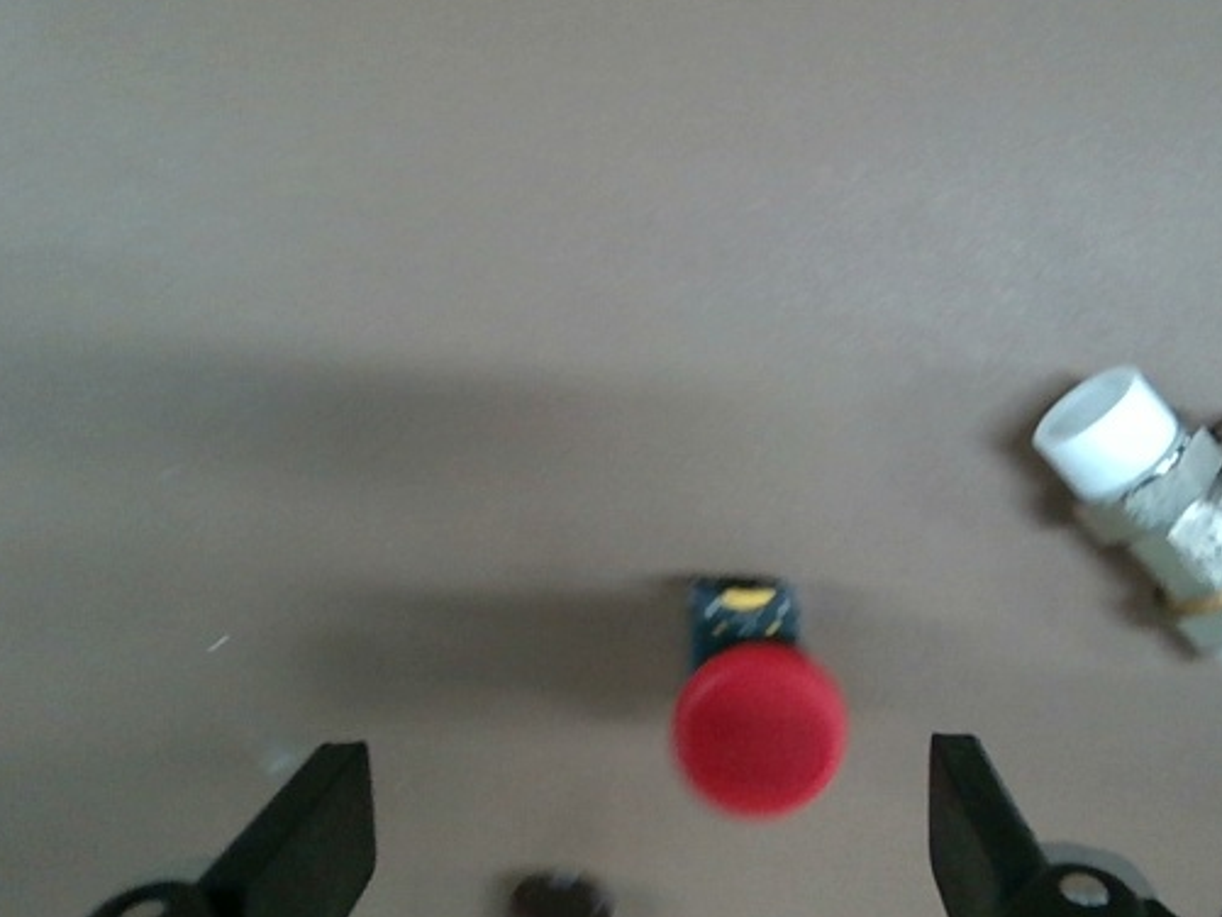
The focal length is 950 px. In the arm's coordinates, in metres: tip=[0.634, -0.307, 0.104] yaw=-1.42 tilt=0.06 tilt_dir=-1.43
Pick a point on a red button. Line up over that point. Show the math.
Red button: at (759, 730)
Where the gripper would land: (658, 584)
Offset right in the image ~ 0.022 m
Offset up in the image ~ -0.011 m
Image right, in the arm's axes = (cos(yaw), sin(yaw)) = (cos(-1.42), sin(-1.42)) = (0.150, -0.989)
Image up, in the arm's axes = (-sin(yaw), cos(yaw)) = (0.989, 0.150)
Move = offset right * image right + offset up * image up = 0.022 * (0.150, -0.989) + (-0.011) * (0.989, 0.150) = (-0.008, -0.023) m
Target = tip + move = (0.634, -0.307) + (-0.008, -0.023) = (0.626, -0.330) m
Length of the move = sqrt((-0.008)**2 + (-0.023)**2) = 0.024 m
Lined up before moving (within 0.02 m)? 0.024 >= 0.02, so no
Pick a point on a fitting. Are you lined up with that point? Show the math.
Fitting: at (1189, 530)
Where the gripper would land: (658, 584)
Offset right in the image ~ 0.140 m
Offset up in the image ~ 0.018 m
Image right, in the arm's axes = (cos(yaw), sin(yaw)) = (cos(-1.42), sin(-1.42)) = (0.150, -0.989)
Image up, in the arm's axes = (-sin(yaw), cos(yaw)) = (0.989, 0.150)
Move = offset right * image right + offset up * image up = 0.140 * (0.150, -0.989) + 0.018 * (0.989, 0.150) = (0.039, -0.136) m
Target = tip + move = (0.634, -0.307) + (0.039, -0.136) = (0.673, -0.443) m
Length of the move = sqrt(0.039**2 + (-0.136)**2) = 0.141 m
Lined up (within 0.02 m)? 0.141 >= 0.02, so no
